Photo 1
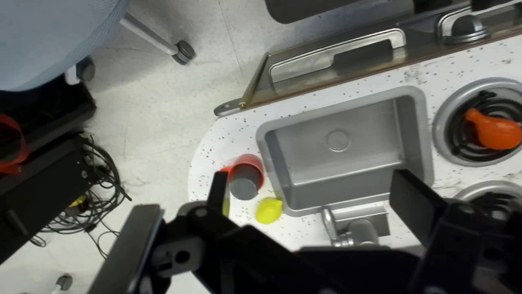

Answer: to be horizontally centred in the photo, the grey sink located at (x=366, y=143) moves left.
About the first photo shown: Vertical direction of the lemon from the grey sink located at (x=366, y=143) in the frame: down
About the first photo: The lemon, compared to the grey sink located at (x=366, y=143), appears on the left side in the image.
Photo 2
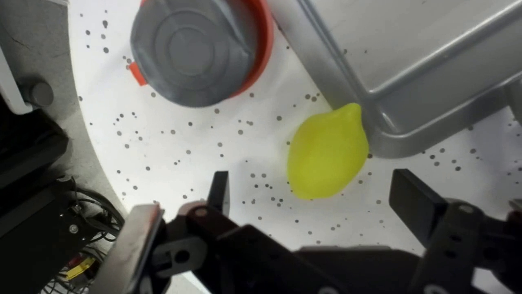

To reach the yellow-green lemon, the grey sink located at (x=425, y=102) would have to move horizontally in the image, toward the left.
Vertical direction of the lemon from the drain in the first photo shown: down
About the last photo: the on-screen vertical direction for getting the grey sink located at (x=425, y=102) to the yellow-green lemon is down
